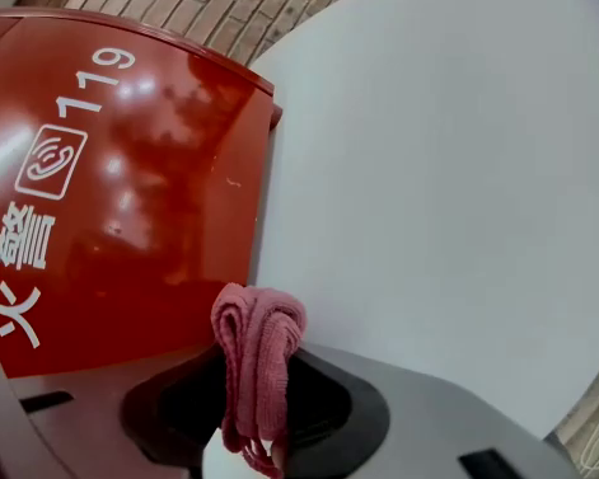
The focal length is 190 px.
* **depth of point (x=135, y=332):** 8 centimeters
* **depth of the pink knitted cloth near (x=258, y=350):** 8 centimeters
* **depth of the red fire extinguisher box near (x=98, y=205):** 7 centimeters
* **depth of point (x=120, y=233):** 8 centimeters
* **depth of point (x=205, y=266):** 11 centimeters
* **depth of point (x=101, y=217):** 7 centimeters
